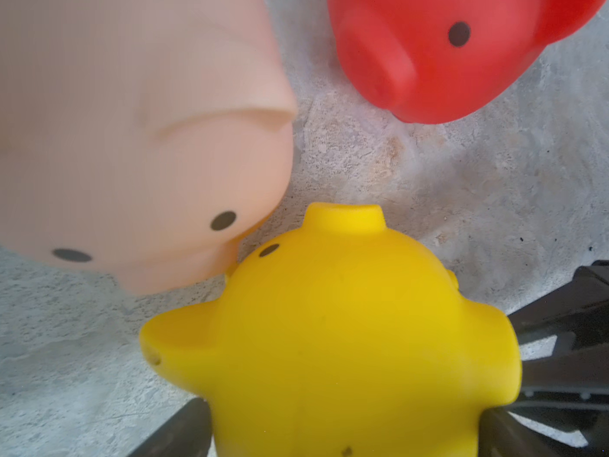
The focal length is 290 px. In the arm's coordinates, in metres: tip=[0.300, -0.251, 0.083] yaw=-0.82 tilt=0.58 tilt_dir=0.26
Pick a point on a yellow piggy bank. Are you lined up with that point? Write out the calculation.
Yellow piggy bank: pixel (343, 361)
Where the gripper would land: (341, 406)
Error right in the image ≈ -0.005 m
Error up in the image ≈ 0.020 m
Image right, in the arm's axes = (cos(yaw), sin(yaw)) = (cos(-0.82), sin(-0.82)) = (0.682, -0.731)
Image up, in the arm's axes = (-sin(yaw), cos(yaw)) = (0.731, 0.682)
Move = error right × image right + error up × image up = -0.005 × (0.682, -0.731) + 0.020 × (0.731, 0.682) = (0.011, 0.017) m
Goal = tip + move = (0.300, -0.251) + (0.011, 0.017) = (0.311, -0.234) m
Distance to move = √(0.011² + 0.017²) = 0.02025 m
Lined up (within 0.02 m)? 0.02025 ≥ 0.02, so no
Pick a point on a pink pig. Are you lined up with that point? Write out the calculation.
Pink pig: pixel (118, 102)
Where the gripper would land: (341, 406)
Error right in the image ≈ -0.056 m
Error up in the image ≈ 0.077 m
Image right, in the arm's axes = (cos(yaw), sin(yaw)) = (cos(-0.82), sin(-0.82)) = (0.682, -0.731)
Image up, in the arm's axes = (-sin(yaw), cos(yaw)) = (0.731, 0.682)
Move = error right × image right + error up × image up = -0.056 × (0.682, -0.731) + 0.077 × (0.731, 0.682) = (0.018, 0.093) m
Goal = tip + move = (0.300, -0.251) + (0.018, 0.093) = (0.318, -0.158) m
Distance to move = √(0.018² + 0.093²) = 0.095 m
Lined up (within 0.02 m)? 0.095 ≥ 0.02, so no
